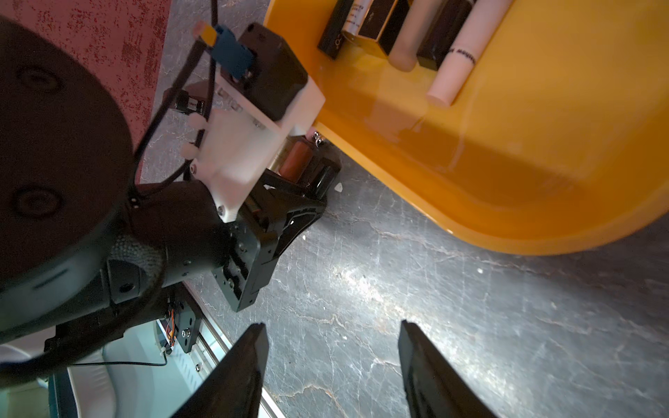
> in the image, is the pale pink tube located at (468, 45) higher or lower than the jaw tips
Higher.
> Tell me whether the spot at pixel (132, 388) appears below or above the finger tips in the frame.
Below.
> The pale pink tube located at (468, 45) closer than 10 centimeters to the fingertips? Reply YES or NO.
NO.
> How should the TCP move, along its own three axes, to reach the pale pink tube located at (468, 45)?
8.5 centimeters right, 10.5 centimeters up, 11.0 centimeters forward.
